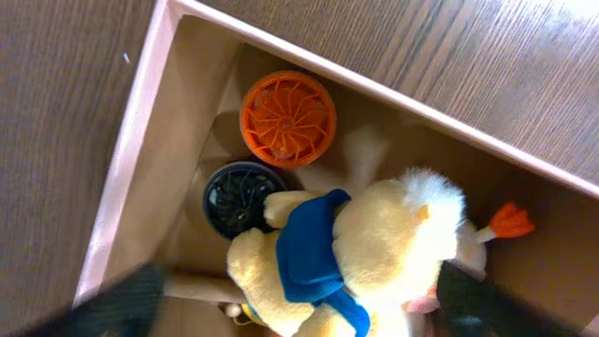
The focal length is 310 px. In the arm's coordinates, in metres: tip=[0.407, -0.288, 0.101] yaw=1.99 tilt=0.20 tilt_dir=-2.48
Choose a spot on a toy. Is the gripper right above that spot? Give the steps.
Toy: at (328, 274)
Spot straight below the gripper: (303, 216)
Error right in the image ≈ 0.012 m
Error up in the image ≈ -0.018 m
Image right, in the arm's axes = (cos(yaw), sin(yaw)) = (cos(1.99), sin(1.99)) = (-0.407, 0.913)
Image up, in the arm's axes = (-sin(yaw), cos(yaw)) = (-0.913, -0.407)
Move = error right * image right + error up * image up = 0.012 * (-0.407, 0.913) + (-0.018) * (-0.913, -0.407) = (0.012, 0.018) m
Target = tip + move = (0.407, -0.288) + (0.012, 0.018) = (0.419, -0.270) m
Length of the move = sqrt(0.012^2 + 0.018^2) = 0.022 m
Lined up (within 0.02 m)? 0.022 >= 0.02, so no
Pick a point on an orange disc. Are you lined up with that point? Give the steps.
Orange disc: at (287, 118)
Spot straight below the gripper: (303, 216)
Error right in the image ≈ -0.010 m
Error up in the image ≈ 0.041 m
Image right, in the arm's axes = (cos(yaw), sin(yaw)) = (cos(1.99), sin(1.99)) = (-0.407, 0.913)
Image up, in the arm's axes = (-sin(yaw), cos(yaw)) = (-0.913, -0.407)
Move = error right * image right + error up * image up = -0.010 * (-0.407, 0.913) + 0.041 * (-0.913, -0.407) = (-0.033, -0.026) m
Target = tip + move = (0.407, -0.288) + (-0.033, -0.026) = (0.374, -0.314) m
Length of the move = sqrt((-0.033)^2 + (-0.026)^2) = 0.042 m
Lined up (within 0.02 m)? 0.042 >= 0.02, so no
